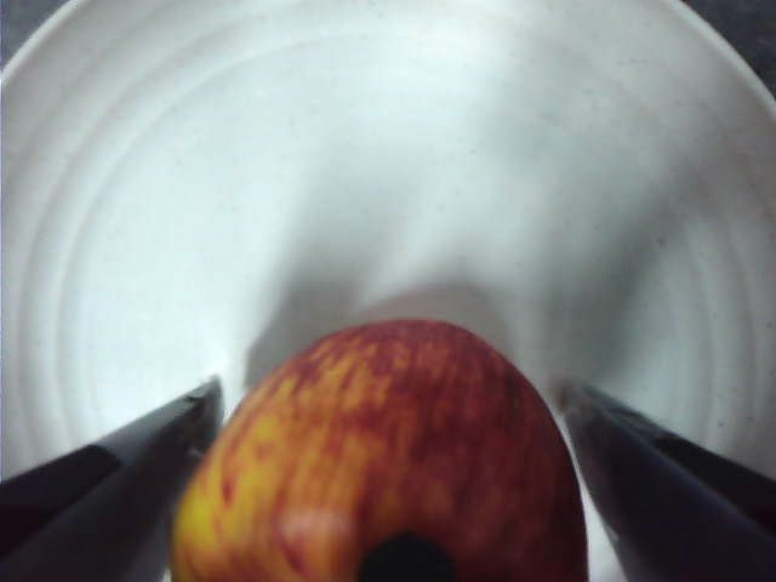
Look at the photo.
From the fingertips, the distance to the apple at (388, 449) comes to 5.6 cm.
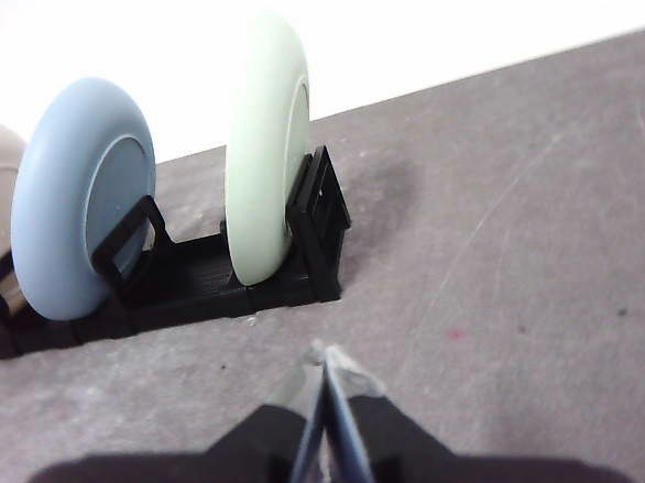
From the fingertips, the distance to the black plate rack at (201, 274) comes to 34.6 cm.
